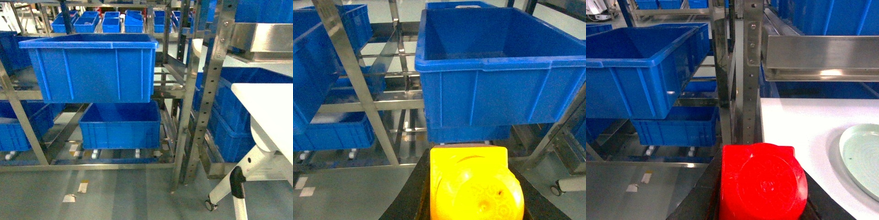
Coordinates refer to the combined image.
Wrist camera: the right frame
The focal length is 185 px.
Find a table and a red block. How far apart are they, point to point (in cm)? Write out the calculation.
Table: at (801, 124), depth ≈ 43.0 cm
Red block: at (762, 183), depth ≈ 6.5 cm
Gap across the image ≈ 14.4 cm
Depth gap = 43.0 - 6.5 = 36.5 cm
Straight-line distance = √(gap across the image² + depth gap²) = √(14.4² + 36.5²) = 39.2 cm
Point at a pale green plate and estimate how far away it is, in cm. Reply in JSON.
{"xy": [863, 155], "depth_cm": 35.6}
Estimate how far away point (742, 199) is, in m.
0.062
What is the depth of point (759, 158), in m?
0.071
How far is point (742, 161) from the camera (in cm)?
7.2
